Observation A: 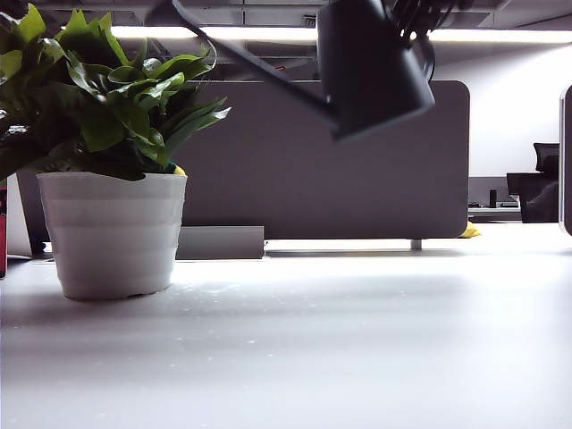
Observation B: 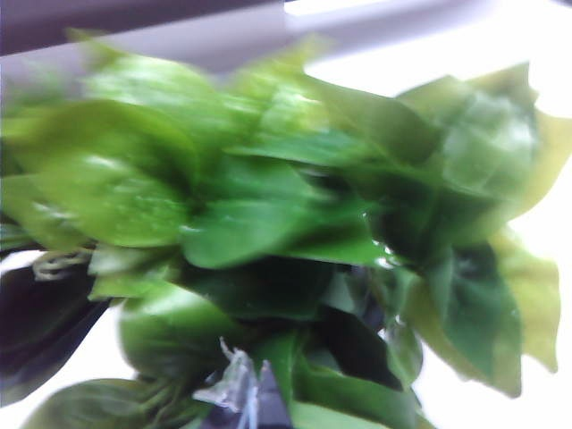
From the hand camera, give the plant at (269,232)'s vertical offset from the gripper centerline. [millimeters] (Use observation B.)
up by 17 millimeters
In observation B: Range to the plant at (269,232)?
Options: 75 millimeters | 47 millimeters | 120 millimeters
120 millimeters
